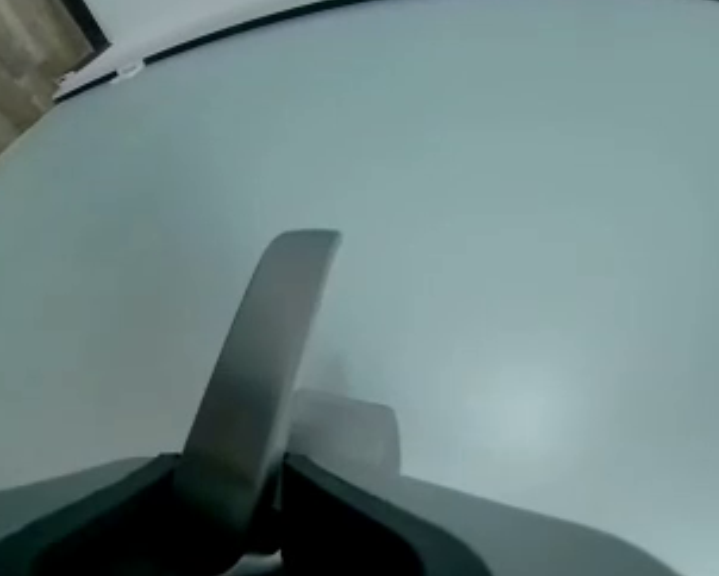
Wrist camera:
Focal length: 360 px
Question: Could you estimate how far the spot at 272,10 is from the camera? I need it in centimeters.
Answer: roughly 57.8 cm

Question: What is the distance between the camera and the spot at 215,44? I need it in centimeters.
Answer: roughly 59.1 cm

Question: What's the camera depth reading for the spot at 79,63? I need it in centimeters.
Answer: roughly 72.7 cm

Question: State how much farther from the camera the spot at 108,24 is than the spot at 36,74. I need it in centimeters.
Answer: roughly 11.4 cm

Question: I want to know how far the spot at 215,44 is from the spot at 53,77. I need it in centimeters.
Answer: roughly 56.5 cm

Question: What's the depth of the spot at 53,77 in this frame? I need it in centimeters.
Answer: roughly 66.8 cm

Question: From this vantage point, how far off is the spot at 148,27? I need it in centimeters.
Answer: roughly 74.2 cm

